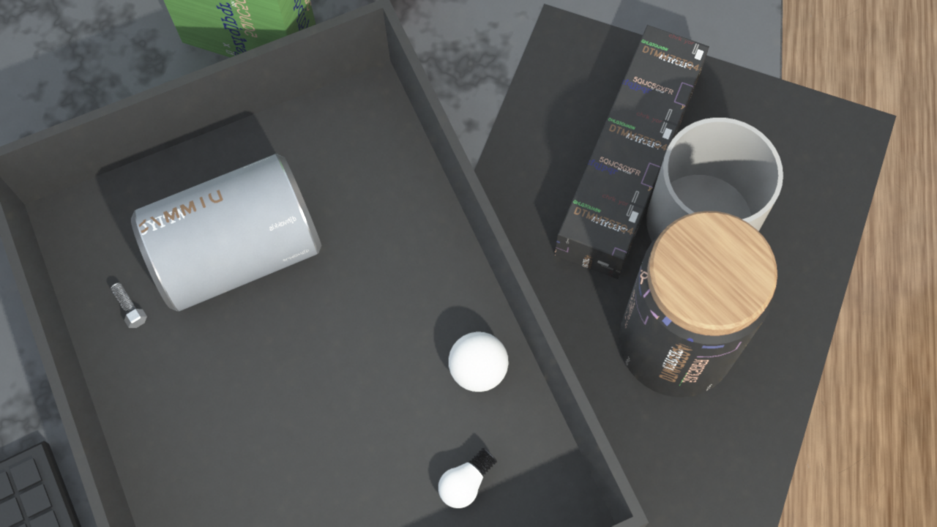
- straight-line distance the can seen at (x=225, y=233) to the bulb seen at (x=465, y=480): 223 mm.
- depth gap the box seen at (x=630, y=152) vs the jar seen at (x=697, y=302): 153 mm.
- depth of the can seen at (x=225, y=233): 788 mm.
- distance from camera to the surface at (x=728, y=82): 907 mm.
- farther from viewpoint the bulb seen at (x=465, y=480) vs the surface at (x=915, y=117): The surface at (x=915, y=117).
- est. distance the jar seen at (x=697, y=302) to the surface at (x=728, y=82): 276 mm.
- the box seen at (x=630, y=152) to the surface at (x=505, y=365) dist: 175 mm.
